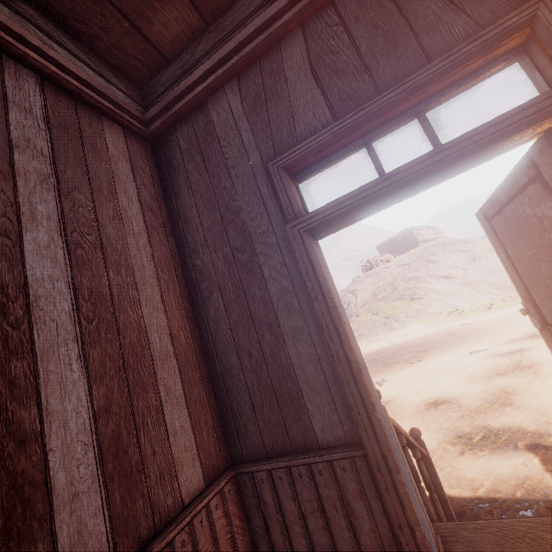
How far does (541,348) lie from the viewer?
7.49m

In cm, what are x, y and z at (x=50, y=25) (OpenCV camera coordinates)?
(-166, -185, 203)

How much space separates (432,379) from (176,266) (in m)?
9.02

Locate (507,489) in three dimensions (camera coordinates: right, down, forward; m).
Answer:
(2.84, 2.61, 3.38)

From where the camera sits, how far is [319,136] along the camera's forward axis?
1893 millimetres

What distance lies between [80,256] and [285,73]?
1.95 meters

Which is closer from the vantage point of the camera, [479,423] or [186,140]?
[186,140]

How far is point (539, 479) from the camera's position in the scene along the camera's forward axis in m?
3.37

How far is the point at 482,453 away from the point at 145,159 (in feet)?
19.6

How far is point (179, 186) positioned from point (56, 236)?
1152 mm

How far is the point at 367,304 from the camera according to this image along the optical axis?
32.5 meters

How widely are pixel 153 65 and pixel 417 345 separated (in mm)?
16734

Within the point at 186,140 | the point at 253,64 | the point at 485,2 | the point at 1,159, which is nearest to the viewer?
the point at 1,159

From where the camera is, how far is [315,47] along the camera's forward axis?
2029mm

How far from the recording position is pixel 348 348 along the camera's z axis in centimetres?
168

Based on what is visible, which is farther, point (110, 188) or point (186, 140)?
point (186, 140)

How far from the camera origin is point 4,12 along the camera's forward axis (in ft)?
5.69

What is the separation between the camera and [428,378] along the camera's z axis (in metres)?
8.80

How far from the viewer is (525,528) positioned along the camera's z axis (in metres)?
1.70

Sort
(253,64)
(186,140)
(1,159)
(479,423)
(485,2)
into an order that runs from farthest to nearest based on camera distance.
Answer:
(479,423) > (186,140) > (253,64) > (485,2) > (1,159)

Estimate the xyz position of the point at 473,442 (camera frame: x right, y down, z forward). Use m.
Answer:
(3.27, 2.74, 4.56)

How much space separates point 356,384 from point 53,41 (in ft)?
10.3

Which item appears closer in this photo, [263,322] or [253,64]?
[263,322]
